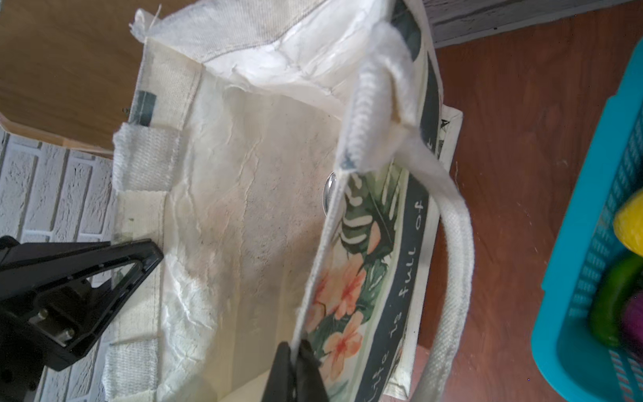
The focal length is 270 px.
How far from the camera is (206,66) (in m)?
0.159

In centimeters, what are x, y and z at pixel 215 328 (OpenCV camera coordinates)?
(-8.2, 9.2, 19.8)

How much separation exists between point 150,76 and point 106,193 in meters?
0.625

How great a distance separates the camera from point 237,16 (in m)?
0.118

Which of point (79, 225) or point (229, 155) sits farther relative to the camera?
point (79, 225)

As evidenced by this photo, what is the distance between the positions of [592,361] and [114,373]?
13.79 inches

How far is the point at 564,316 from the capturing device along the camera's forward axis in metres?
0.209

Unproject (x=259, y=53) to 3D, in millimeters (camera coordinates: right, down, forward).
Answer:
(-32, -69, 132)

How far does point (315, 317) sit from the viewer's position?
0.343ft

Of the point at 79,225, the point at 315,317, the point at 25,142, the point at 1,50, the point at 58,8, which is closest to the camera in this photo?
the point at 315,317

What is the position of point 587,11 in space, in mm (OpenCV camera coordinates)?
(284, -191, 324)

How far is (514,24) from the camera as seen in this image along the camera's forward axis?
1.228 feet

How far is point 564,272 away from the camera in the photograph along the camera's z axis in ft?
0.695

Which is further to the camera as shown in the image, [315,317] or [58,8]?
[58,8]

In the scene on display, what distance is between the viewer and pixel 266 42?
0.124m

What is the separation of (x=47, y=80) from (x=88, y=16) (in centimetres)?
5.8

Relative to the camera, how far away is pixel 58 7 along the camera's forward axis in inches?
7.05

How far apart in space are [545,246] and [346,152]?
327 mm

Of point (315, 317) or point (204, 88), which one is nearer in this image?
point (315, 317)

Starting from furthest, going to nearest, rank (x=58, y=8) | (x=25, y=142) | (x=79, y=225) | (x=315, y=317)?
(x=79, y=225), (x=25, y=142), (x=58, y=8), (x=315, y=317)

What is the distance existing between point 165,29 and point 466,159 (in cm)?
35.1

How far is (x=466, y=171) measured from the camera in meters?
0.360

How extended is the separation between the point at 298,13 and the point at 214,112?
0.096 meters
